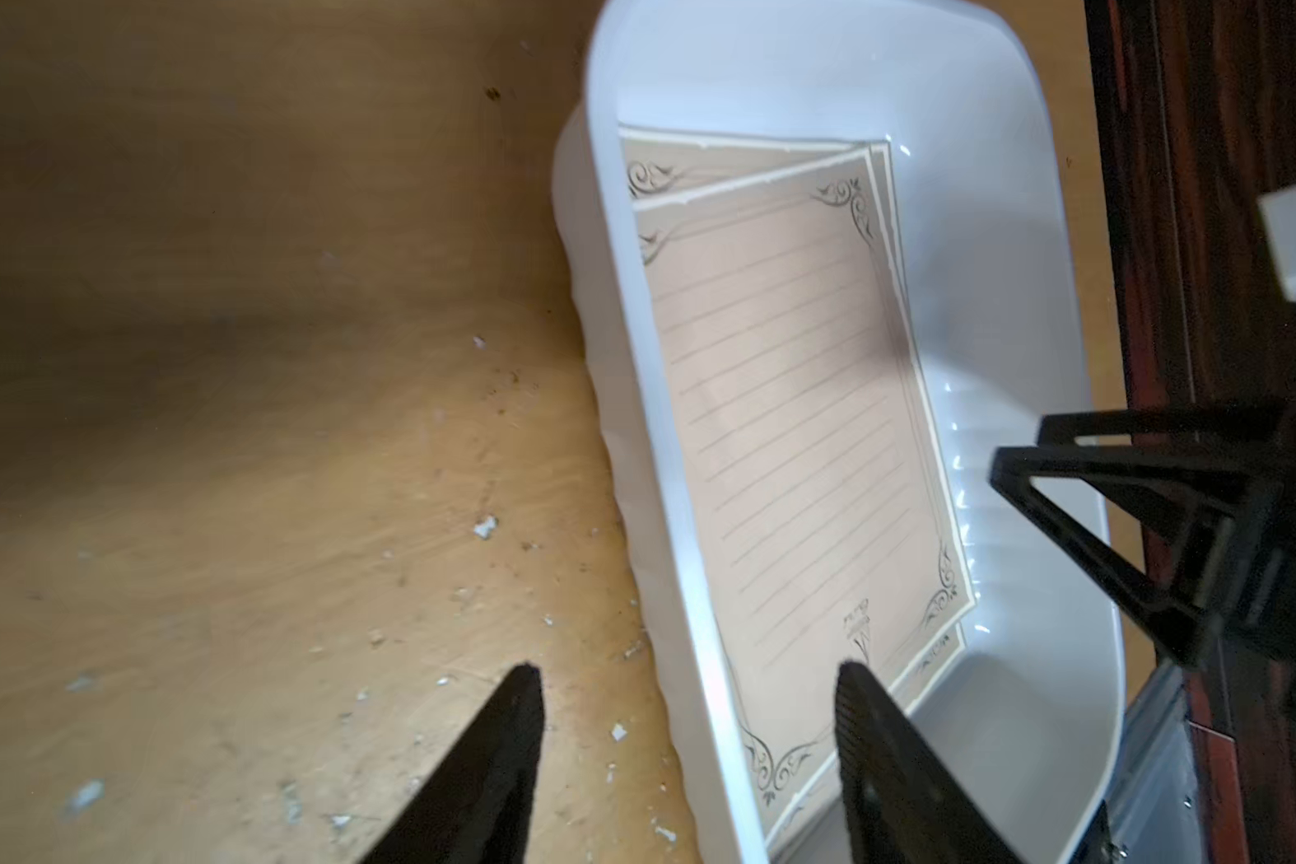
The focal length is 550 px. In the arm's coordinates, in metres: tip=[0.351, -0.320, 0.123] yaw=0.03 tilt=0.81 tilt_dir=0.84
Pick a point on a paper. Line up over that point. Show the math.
Paper: pixel (770, 254)
Where the gripper would land: (488, 564)
Gap right in the image ≈ 0.117 m
Gap up in the image ≈ 0.114 m
Image right, in the arm's axes = (cos(yaw), sin(yaw)) = (cos(0.03), sin(0.03)) = (1.000, 0.030)
Image up, in the arm's axes = (-sin(yaw), cos(yaw)) = (-0.030, 1.000)
Move = gap right × image right + gap up × image up = 0.117 × (1.000, 0.030) + 0.114 × (-0.030, 1.000) = (0.114, 0.118) m
New position = tip + move = (0.351, -0.320) + (0.114, 0.118) = (0.465, -0.202) m
Length of the move = √(0.114² + 0.118²) = 0.164 m
Lined up already (within 0.02 m)? 0.164 ≥ 0.02, so no
